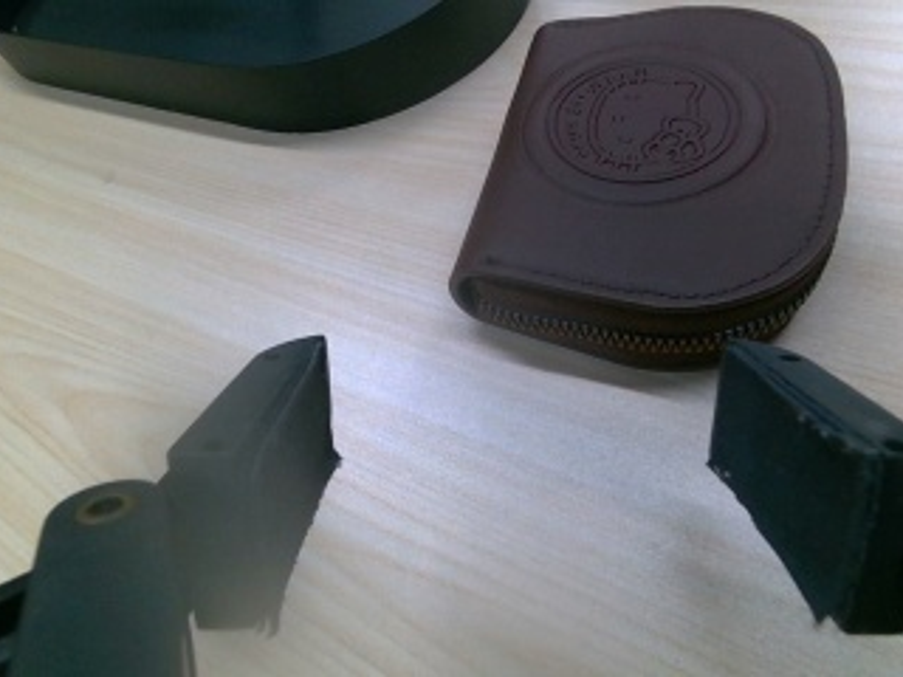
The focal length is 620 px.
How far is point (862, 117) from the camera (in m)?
0.176
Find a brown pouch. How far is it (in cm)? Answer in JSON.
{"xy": [650, 241], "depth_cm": 13.7}
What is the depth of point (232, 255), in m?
0.203
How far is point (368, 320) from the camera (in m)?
0.178
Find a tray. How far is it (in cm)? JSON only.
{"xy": [246, 46], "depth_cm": 26.2}
